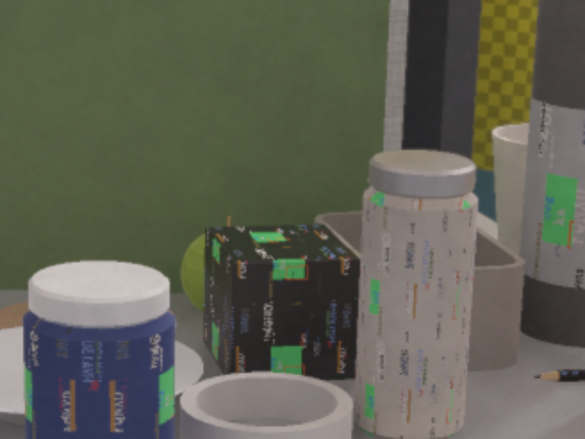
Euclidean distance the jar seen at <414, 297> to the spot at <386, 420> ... 7.2 cm
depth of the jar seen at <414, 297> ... 86.6 cm
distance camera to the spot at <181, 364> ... 96.5 cm
